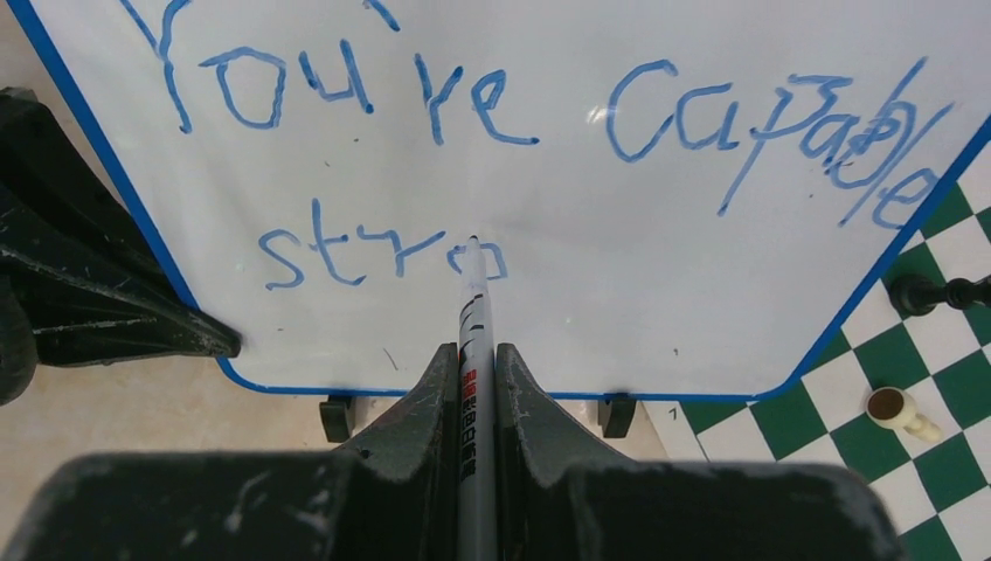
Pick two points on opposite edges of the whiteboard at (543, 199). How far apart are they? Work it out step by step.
Real span ≈ 29.9 cm
Edges: (125, 199), (937, 199)
Span in pixels = 937 - 125 = 812 px
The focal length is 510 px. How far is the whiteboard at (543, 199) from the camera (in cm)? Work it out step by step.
Distance = focal length · real span / span in pixels = 510 · 29.9 / 812 = 18.8 cm
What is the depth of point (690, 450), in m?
0.296
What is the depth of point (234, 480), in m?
0.033
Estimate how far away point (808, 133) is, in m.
0.167
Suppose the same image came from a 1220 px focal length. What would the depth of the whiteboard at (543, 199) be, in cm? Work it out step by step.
Distance = focal length · real span / span in pixels = 1220 · 29.9 / 812 = 44.9 cm
